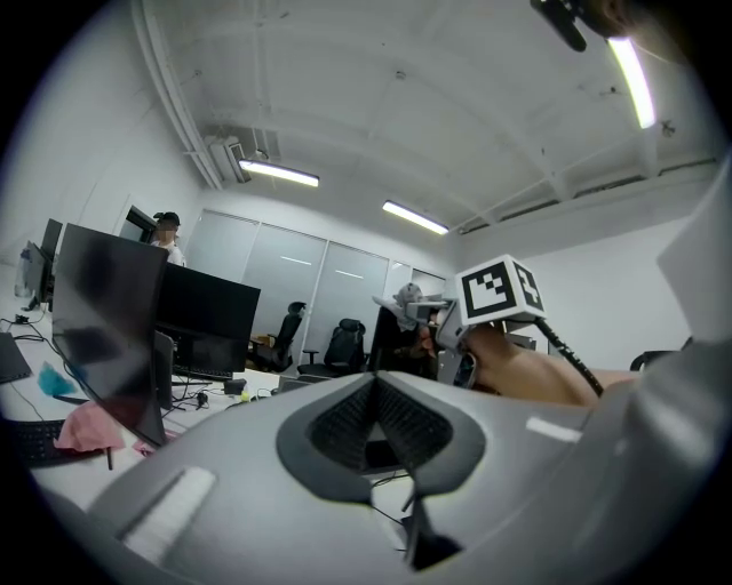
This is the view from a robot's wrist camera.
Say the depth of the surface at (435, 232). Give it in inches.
Around 140.8 in.

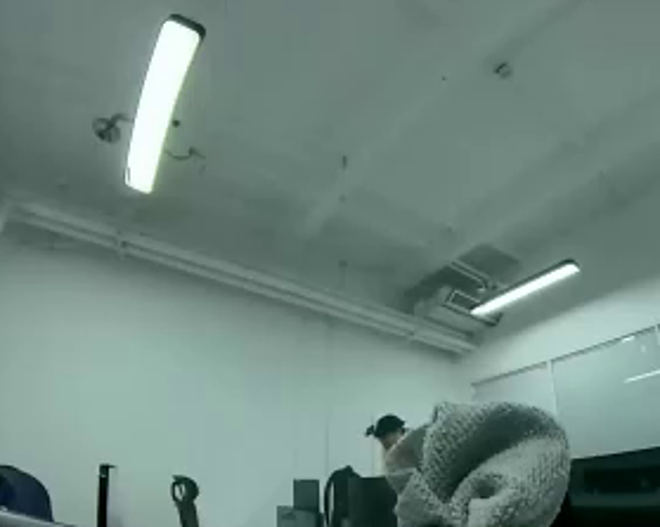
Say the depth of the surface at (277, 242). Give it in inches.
Around 153.8 in.

